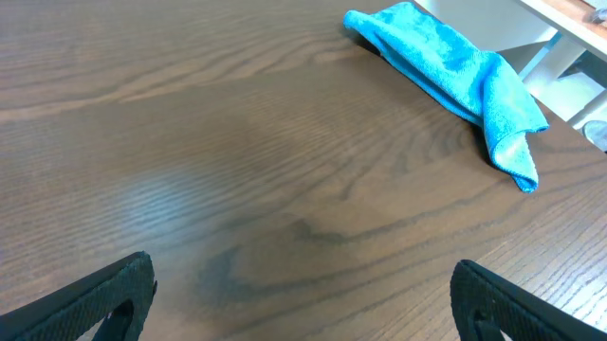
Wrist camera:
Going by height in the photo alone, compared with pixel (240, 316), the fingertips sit higher.
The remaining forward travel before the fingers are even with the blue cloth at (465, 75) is 31.2 centimeters.
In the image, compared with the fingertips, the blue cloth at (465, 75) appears higher.
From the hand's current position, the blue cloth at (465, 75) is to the right.
